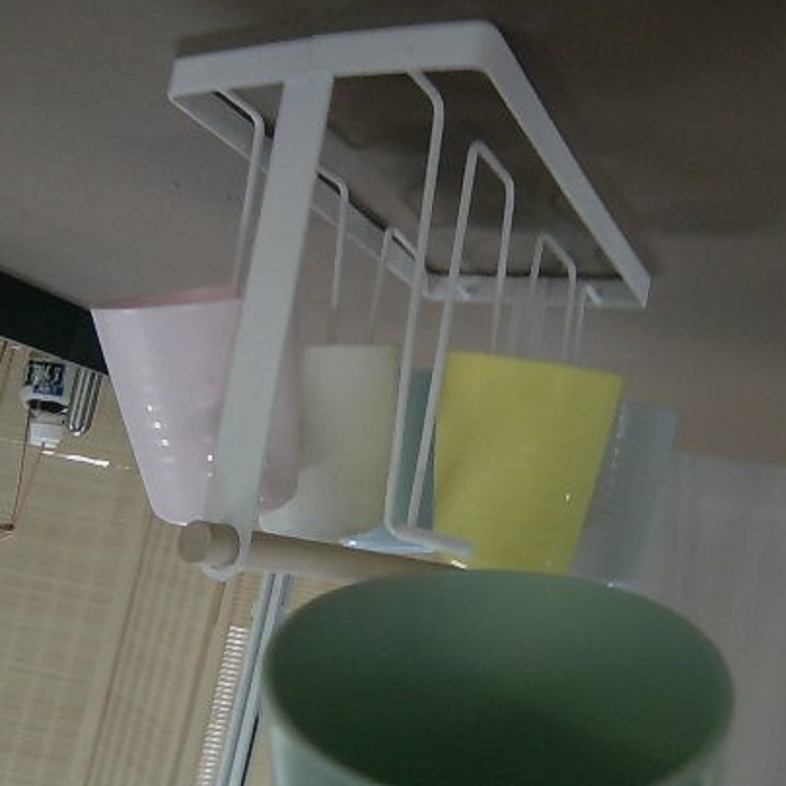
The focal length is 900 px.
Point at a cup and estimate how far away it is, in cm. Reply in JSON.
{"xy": [487, 728], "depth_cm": 19.0}
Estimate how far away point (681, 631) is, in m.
0.17
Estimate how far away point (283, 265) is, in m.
0.30
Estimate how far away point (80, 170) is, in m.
0.47
